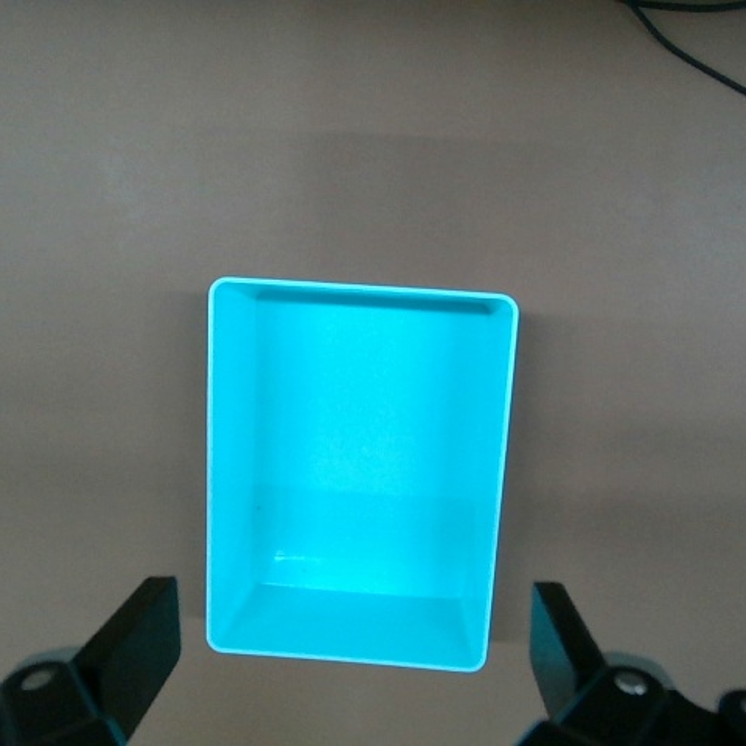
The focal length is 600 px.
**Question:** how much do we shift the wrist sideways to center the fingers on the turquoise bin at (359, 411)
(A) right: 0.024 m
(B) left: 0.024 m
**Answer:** B

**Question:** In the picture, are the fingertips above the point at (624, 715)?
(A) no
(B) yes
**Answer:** B

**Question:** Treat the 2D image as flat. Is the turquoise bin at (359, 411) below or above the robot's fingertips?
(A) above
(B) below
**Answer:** A

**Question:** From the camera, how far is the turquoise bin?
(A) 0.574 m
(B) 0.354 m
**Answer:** A

